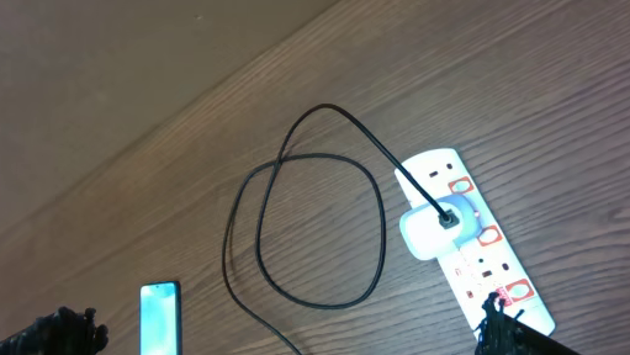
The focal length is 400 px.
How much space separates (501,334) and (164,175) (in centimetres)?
60.7

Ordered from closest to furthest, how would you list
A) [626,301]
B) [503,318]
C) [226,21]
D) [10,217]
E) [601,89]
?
[503,318], [626,301], [601,89], [226,21], [10,217]

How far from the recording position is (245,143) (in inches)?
22.37

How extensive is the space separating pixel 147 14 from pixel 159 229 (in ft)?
1.026

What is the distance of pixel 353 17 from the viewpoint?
53.4 centimetres

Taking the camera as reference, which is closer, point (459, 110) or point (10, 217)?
point (459, 110)

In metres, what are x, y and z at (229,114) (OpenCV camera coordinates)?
(-0.127, -0.095, 0.592)

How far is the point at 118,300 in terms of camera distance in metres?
0.612

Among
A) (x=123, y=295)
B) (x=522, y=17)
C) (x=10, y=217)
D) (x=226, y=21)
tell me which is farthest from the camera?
(x=10, y=217)

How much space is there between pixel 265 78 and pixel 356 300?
32.9 cm

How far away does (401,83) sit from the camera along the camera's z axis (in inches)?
19.18

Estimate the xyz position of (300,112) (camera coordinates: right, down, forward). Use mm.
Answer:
(-21, -87, 539)

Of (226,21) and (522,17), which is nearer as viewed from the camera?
(522,17)

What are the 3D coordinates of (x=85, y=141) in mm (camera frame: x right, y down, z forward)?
(-376, -60, 631)

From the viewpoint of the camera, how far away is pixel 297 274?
19.34 inches

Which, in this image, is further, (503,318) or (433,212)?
(433,212)

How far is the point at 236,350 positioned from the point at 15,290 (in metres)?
0.544

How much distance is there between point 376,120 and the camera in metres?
0.490

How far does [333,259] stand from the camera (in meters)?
0.476

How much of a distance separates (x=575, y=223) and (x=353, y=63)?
11.90 inches

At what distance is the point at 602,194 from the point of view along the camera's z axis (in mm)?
380

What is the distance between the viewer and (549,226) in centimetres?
39.2

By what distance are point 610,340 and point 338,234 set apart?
26.8 cm
